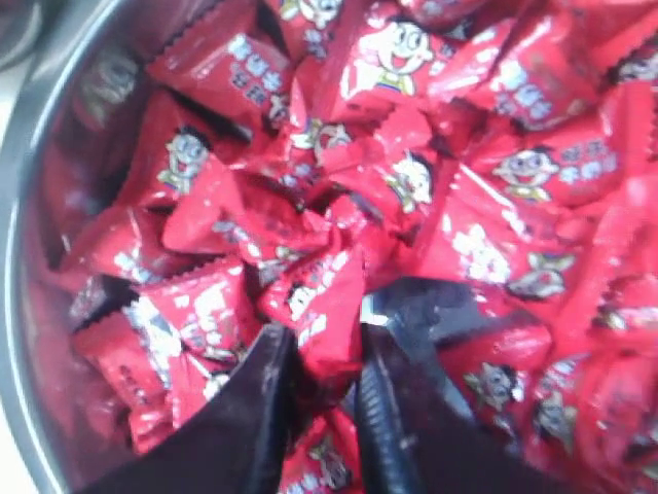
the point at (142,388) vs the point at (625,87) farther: The point at (142,388)
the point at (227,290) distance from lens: 12.8 cm
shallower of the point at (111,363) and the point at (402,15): The point at (402,15)
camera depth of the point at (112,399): 14.9 cm
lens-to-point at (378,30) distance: 10.7 cm
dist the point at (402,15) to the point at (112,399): 13.0 cm
